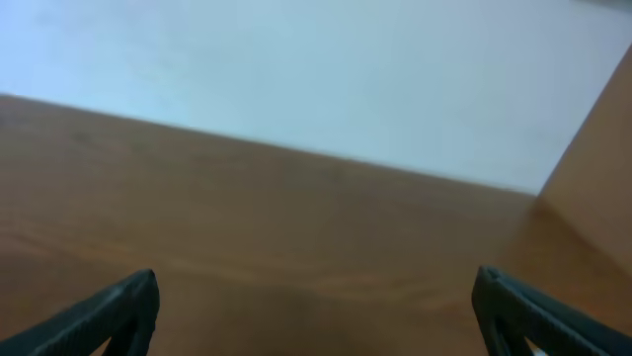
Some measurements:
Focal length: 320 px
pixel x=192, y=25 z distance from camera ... 20.1 in
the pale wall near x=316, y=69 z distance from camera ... 21.3 in
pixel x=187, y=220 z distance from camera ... 15.0 in
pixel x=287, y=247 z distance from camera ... 14.8 in
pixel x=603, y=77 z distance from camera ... 21.9 in
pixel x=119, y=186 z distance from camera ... 16.0 in
